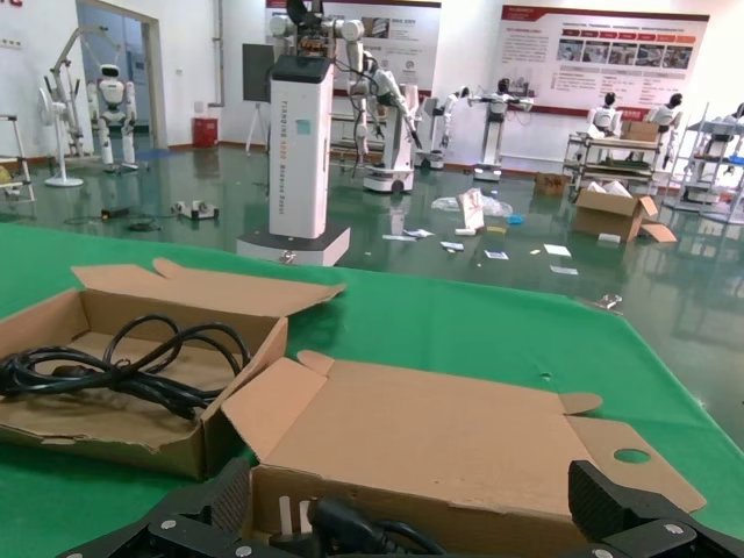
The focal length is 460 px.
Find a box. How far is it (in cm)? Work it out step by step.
Pixel: (460, 458)
Opposite edges: (243, 437), (688, 485)
Size in pixels = sqrt((688 - 243)**2 + (485 - 437)**2) = 448 px
True size ~ 30.5 cm
Depth = focal length * true size / size in pixels = 460 * 30.5 / 448 = 31.3 cm
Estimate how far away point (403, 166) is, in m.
5.537
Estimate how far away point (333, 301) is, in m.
0.660
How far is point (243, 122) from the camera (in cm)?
698.7
